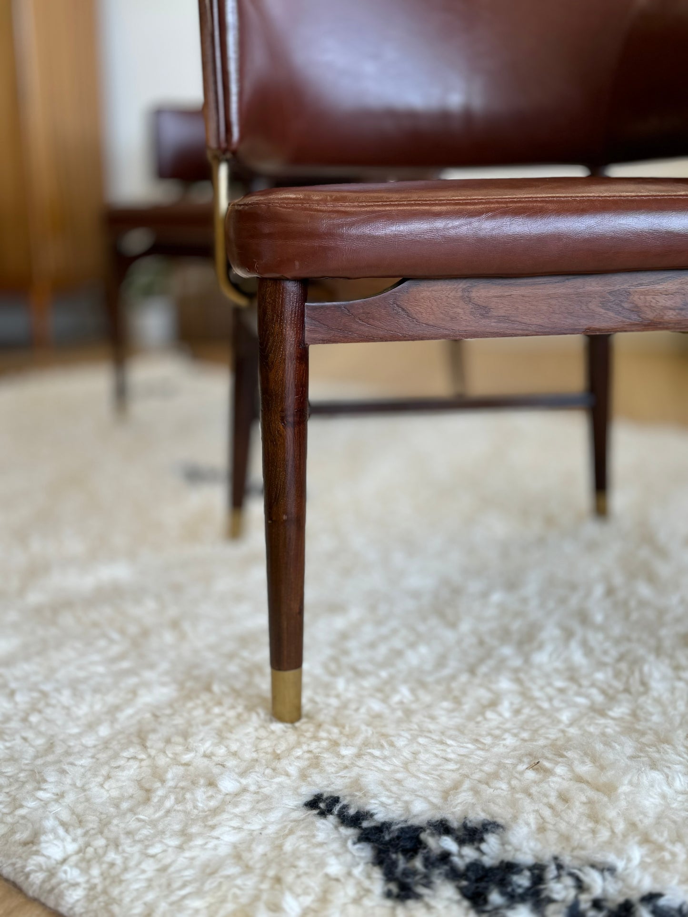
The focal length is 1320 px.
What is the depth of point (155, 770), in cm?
121.1
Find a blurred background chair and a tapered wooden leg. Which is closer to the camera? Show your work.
Blurred background chair: at (160, 221), depth ≈ 236.3 cm
Tapered wooden leg: at (284, 481), depth ≈ 121.7 cm
Comparison: 121.7 < 236.3
Closer: tapered wooden leg
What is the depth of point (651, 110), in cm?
149.5
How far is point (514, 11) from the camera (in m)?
1.553
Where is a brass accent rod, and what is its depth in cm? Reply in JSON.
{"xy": [219, 231], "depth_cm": 140.2}
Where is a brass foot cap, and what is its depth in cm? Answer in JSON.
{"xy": [286, 695], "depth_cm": 127.0}
